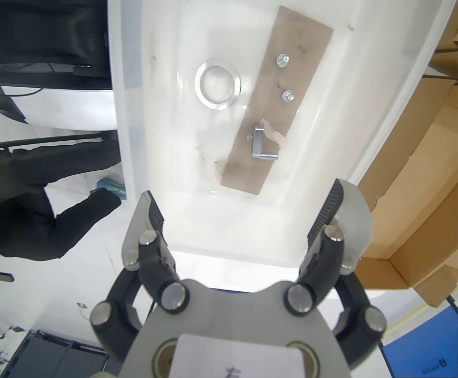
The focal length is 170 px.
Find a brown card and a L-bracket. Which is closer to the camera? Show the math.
Brown card: pixel (246, 168), depth ≈ 24.4 cm
L-bracket: pixel (259, 147), depth ≈ 20.8 cm
Compare the depths: 20.8 < 24.4
Closer: L-bracket
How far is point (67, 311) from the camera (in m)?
2.125
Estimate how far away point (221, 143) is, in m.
0.224
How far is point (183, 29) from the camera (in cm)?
16.2
